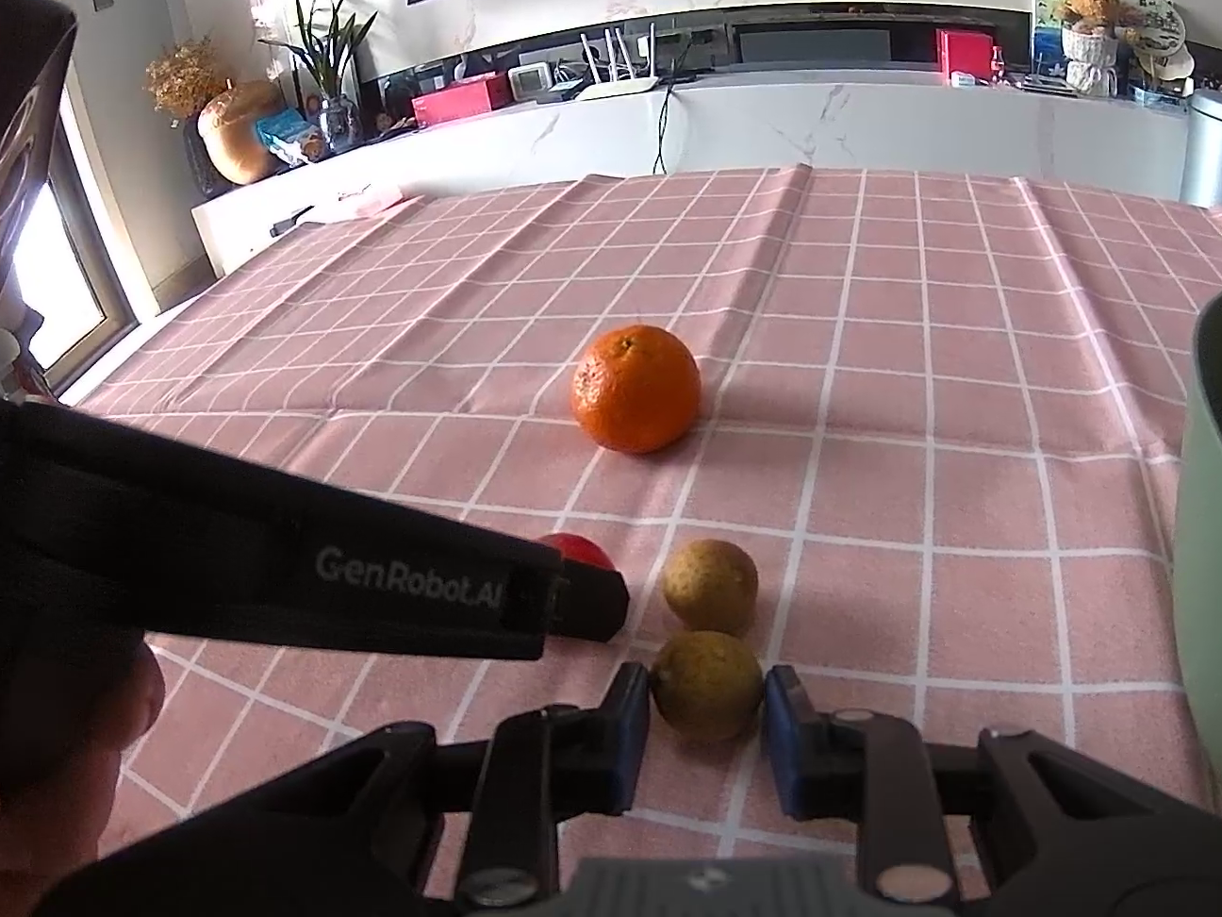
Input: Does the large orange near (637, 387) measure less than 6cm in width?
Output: yep
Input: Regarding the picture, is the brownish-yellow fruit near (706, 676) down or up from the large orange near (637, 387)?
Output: down
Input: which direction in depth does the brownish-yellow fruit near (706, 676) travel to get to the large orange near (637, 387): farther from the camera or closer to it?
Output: farther
